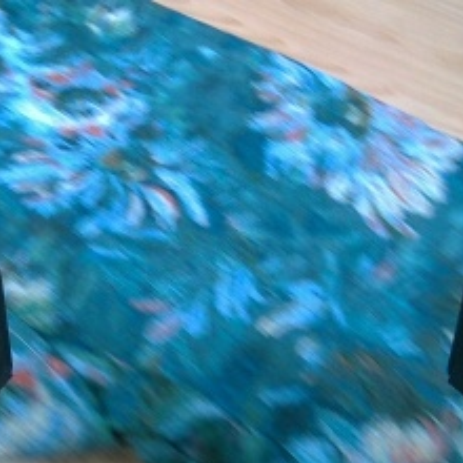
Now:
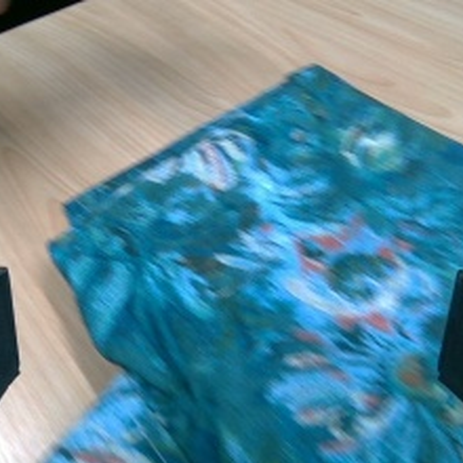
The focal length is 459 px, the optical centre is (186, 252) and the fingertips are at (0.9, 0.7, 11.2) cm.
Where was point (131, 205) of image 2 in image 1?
out of view
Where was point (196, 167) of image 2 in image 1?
out of view
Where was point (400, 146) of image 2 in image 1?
[135, 18]
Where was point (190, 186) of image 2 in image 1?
out of view
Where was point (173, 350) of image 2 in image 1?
out of view
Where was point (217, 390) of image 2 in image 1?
out of view
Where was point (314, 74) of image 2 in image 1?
out of view
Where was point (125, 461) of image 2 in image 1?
out of view
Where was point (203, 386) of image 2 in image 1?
out of view
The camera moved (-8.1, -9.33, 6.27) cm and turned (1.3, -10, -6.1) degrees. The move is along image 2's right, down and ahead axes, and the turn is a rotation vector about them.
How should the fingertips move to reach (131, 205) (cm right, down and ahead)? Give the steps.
Same point in image 1: out of view, so can't triangulate
Depth by eye ≈ 21.9 cm
Right of the camera = (x - centre x) × depth / focal length = (131 - 186) × 21.9 / 459 = -2.6 cm
Down from the camera = (y - centre y) × depth / focal length = (205 - 252) × 21.9 / 459 = -2.2 cm
Offset = (right, down, depth) - fingertips = (-2.6, -2.2, 21.9) - (0.9, 0.7, 11.2) = (-3.5, -2.9, 10.7) cm
Between the fingers? no
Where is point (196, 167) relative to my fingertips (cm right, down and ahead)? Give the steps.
Same point in image 1: out of view, so can't triangulate
Depth by eye ≈ 22.6 cm
Right of the camera = (x - centre x) × depth / focal length = (196 - 186) × 22.6 / 459 = 0.5 cm
Down from the camera = (y - centre y) × depth / focal length = (167 - 252) × 22.6 / 459 = -4.2 cm
Offset = (right, down, depth) - fingertips = (0.5, -4.2, 22.6) - (0.9, 0.7, 11.2) = (-0.4, -4.9, 11.4) cm
Between the fingers? no
